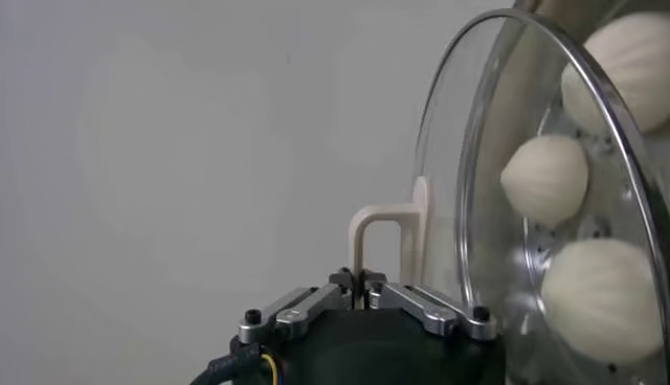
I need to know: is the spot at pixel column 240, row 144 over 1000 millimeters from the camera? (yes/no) No.
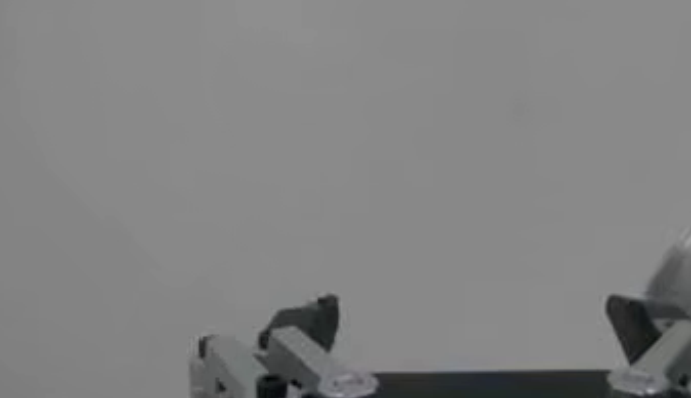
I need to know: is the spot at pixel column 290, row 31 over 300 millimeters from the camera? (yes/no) Yes.
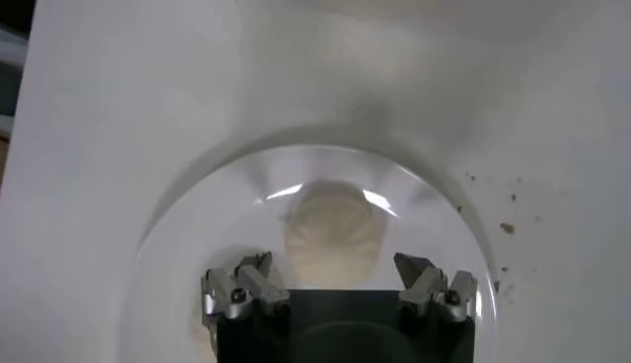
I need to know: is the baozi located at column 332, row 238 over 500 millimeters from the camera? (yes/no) No.
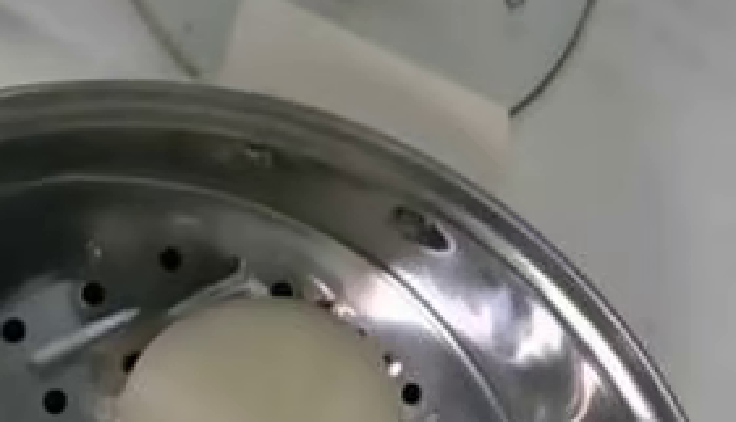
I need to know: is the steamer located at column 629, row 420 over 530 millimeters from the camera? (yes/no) No.
